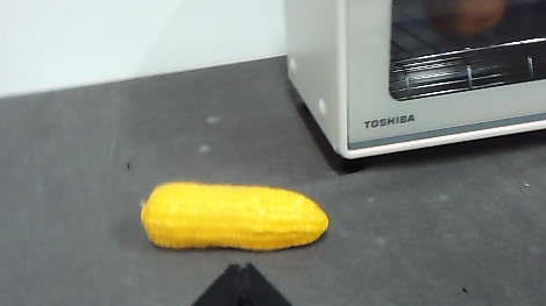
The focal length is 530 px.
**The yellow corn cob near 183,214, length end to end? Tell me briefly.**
Probably 13.4 centimetres.

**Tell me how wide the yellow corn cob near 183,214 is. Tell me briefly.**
It measures about 4.5 centimetres.

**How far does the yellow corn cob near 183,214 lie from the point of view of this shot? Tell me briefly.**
Around 37.3 centimetres.

